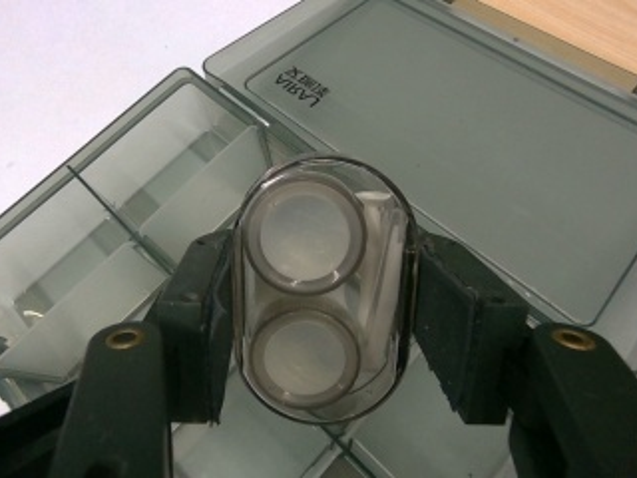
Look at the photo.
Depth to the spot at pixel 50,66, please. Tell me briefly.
The estimated depth of the spot at pixel 50,66 from the camera is 24.1cm.
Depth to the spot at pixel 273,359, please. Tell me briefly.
The estimated depth of the spot at pixel 273,359 from the camera is 8.4cm.
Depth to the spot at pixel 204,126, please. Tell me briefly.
The estimated depth of the spot at pixel 204,126 from the camera is 21.2cm.
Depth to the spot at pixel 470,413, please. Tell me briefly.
The estimated depth of the spot at pixel 470,413 from the camera is 7.4cm.
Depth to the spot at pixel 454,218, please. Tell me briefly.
The estimated depth of the spot at pixel 454,218 from the camera is 18.3cm.
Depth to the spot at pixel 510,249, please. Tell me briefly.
The estimated depth of the spot at pixel 510,249 from the camera is 17.8cm.
